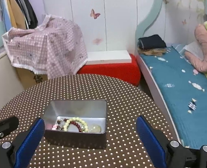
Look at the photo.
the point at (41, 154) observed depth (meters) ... 0.241
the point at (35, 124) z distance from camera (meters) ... 0.092
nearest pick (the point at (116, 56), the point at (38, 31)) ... point at (38, 31)
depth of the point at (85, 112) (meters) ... 0.324
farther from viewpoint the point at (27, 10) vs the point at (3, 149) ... point at (27, 10)
